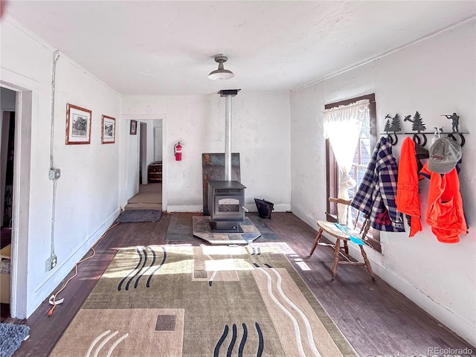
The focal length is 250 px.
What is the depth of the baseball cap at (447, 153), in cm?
180.4
